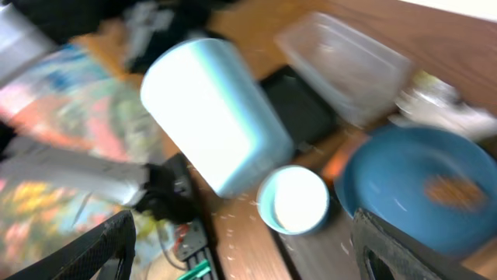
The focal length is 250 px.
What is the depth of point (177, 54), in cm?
14.7
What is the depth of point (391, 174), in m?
0.426
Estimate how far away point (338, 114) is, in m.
0.535
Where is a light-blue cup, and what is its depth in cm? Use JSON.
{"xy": [292, 179], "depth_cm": 47.5}
